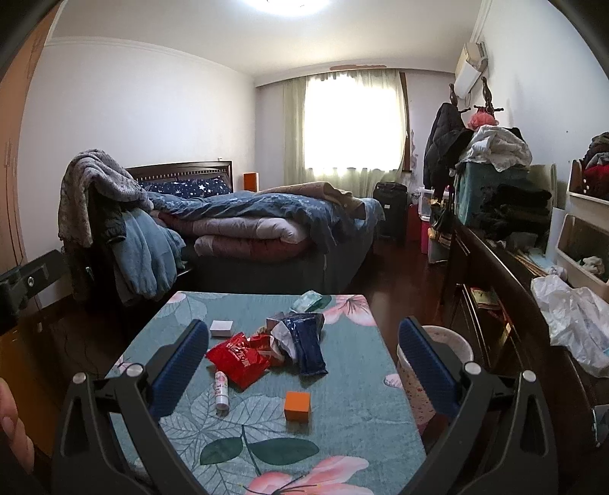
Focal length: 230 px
In camera coordinates, point (165, 275) has a depth of 82 centimeters.
Looking at point (254, 137) and point (200, 69), the one further back is point (254, 137).
The camera sees point (365, 61) at a depth of 241 centimeters.
Along the camera's viewing axis, point (445, 164) is 110 centimeters out.
Point (221, 116) is at a depth of 275 centimeters.
From point (365, 61) to point (200, 69) it is 228 centimeters.
Point (165, 275) and point (445, 164) are 153 centimeters apart.
The Euclidean distance from point (221, 116) to point (287, 69) measures 134 centimeters.
